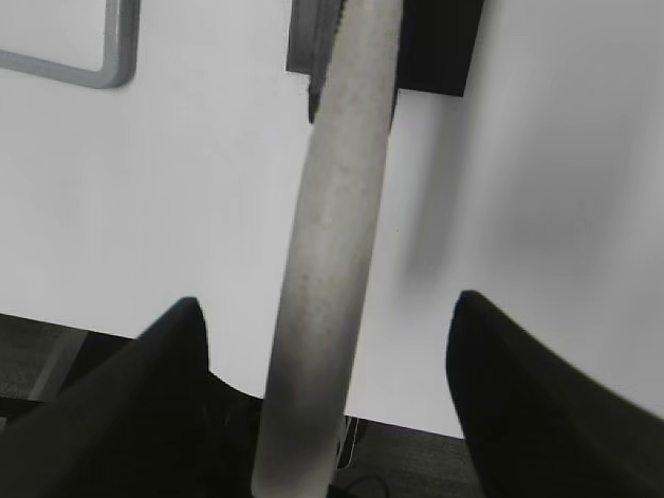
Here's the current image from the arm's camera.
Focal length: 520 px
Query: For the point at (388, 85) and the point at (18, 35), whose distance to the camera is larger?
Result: Looks like the point at (18, 35).
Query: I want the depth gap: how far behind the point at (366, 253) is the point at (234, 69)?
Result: Close to 127 mm.
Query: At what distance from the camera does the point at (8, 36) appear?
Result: I'd estimate 238 mm.
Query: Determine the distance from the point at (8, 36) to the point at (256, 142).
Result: ~123 mm
